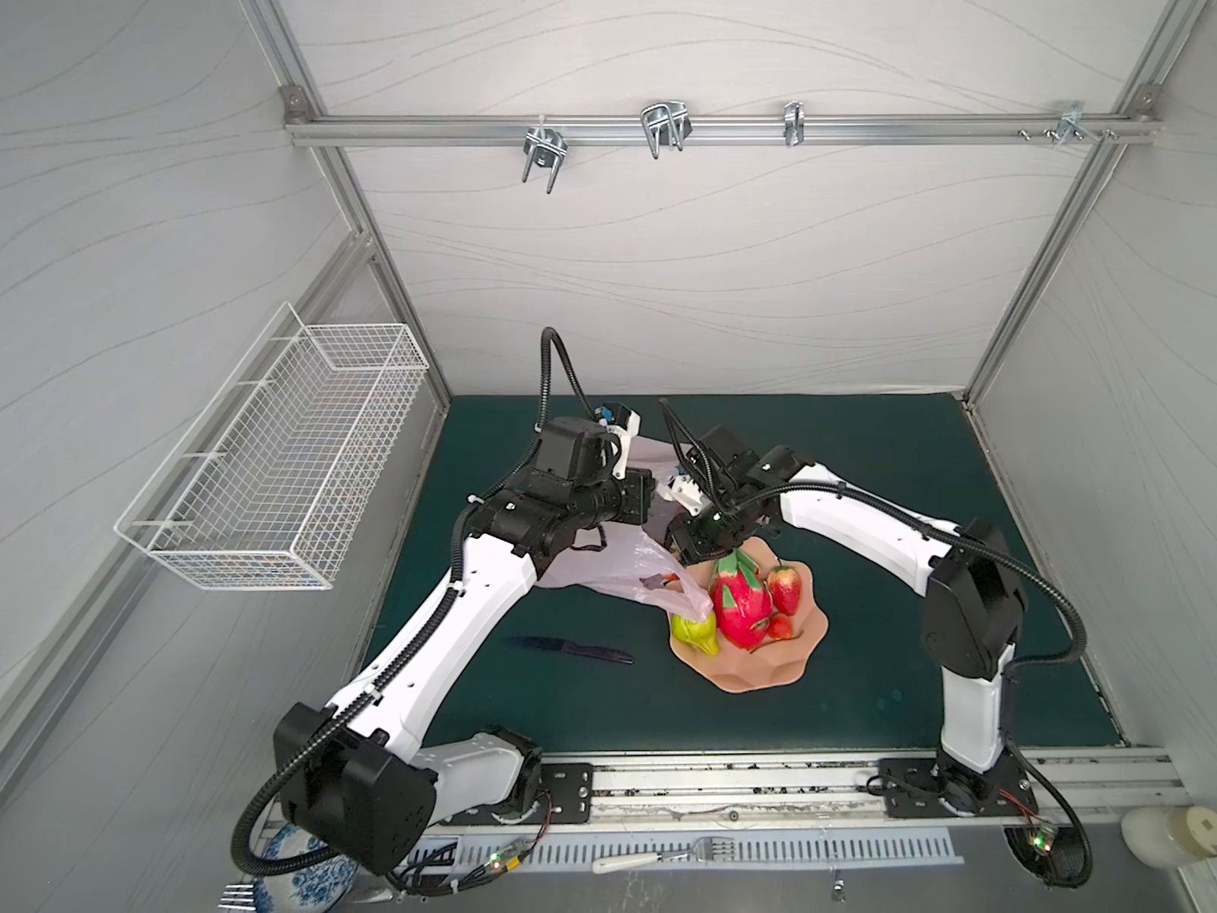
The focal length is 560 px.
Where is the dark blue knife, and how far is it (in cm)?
(586, 652), 88.7 cm
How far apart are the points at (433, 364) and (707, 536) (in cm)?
77.3
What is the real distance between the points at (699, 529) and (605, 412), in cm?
20.7
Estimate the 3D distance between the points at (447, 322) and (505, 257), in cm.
21.4
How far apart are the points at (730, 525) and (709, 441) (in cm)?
11.5
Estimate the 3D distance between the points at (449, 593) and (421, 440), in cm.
83.9
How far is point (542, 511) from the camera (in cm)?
53.8
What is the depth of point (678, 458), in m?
0.793
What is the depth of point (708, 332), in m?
1.157
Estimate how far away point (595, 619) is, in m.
0.864
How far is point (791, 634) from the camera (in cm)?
87.2
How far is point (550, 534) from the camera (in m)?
0.531
